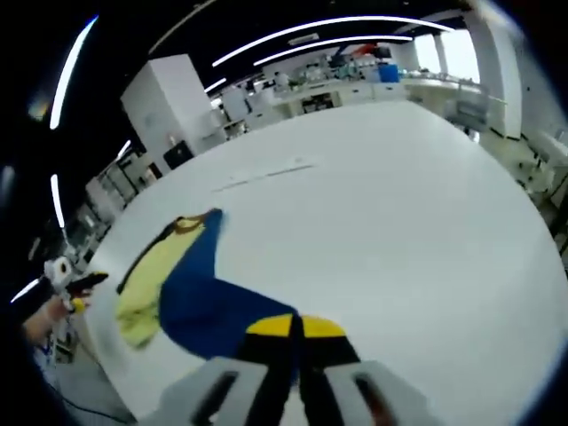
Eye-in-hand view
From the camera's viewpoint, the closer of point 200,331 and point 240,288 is point 200,331.
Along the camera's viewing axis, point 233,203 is 36.0 cm out.
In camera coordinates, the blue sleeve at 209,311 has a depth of 18.6 cm.
